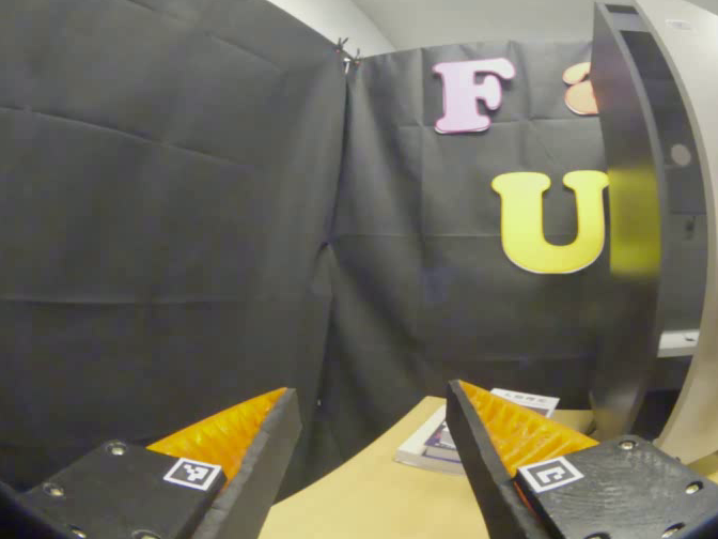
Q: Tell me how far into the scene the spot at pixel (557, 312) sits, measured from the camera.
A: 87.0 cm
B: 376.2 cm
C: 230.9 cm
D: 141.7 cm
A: A
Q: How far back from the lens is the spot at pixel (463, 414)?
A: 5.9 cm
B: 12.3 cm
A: B
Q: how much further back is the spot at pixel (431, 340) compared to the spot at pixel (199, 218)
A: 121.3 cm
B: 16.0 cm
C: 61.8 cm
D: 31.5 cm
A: D
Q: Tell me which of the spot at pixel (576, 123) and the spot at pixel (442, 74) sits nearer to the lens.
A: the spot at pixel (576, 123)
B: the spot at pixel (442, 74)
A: A
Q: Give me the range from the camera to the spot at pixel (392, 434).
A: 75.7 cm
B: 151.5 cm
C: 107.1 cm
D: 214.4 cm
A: A
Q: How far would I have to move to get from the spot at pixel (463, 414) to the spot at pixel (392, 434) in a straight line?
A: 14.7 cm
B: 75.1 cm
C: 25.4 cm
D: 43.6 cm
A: B
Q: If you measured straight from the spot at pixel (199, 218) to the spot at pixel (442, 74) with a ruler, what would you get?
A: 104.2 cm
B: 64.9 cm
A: A
